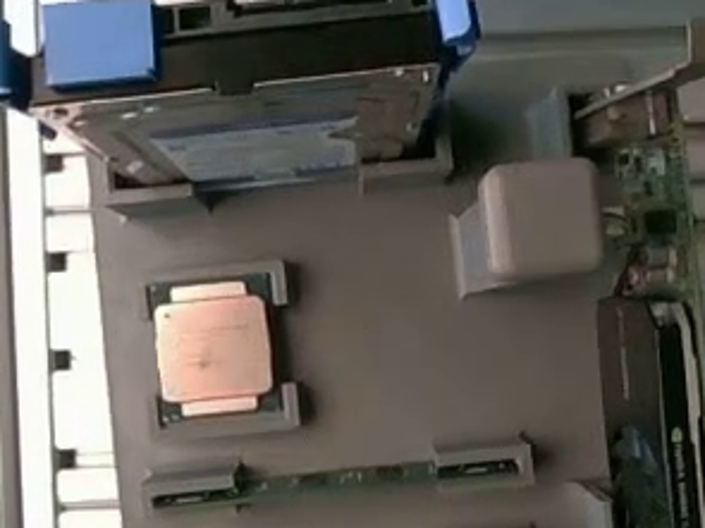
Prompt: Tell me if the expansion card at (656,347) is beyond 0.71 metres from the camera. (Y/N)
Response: N

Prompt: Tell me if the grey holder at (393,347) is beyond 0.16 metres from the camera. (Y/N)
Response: Y

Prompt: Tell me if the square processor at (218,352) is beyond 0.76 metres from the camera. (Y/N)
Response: N

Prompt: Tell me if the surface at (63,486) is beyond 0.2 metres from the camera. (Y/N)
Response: Y

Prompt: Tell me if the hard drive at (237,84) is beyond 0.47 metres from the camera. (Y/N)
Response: N

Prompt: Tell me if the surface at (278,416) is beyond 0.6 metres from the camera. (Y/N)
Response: N

